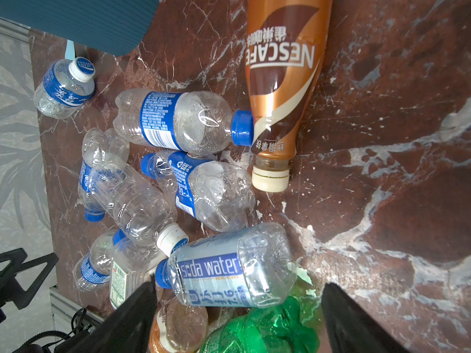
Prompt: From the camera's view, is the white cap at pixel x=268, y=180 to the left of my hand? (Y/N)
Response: N

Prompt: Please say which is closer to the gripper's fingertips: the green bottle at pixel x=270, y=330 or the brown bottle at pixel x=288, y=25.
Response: green bottle

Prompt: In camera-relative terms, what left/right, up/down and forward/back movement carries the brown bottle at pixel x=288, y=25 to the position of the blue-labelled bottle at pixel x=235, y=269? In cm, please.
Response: 3.3 left / 15.5 down / 3.2 forward

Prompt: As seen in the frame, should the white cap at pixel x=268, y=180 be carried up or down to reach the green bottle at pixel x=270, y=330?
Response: down

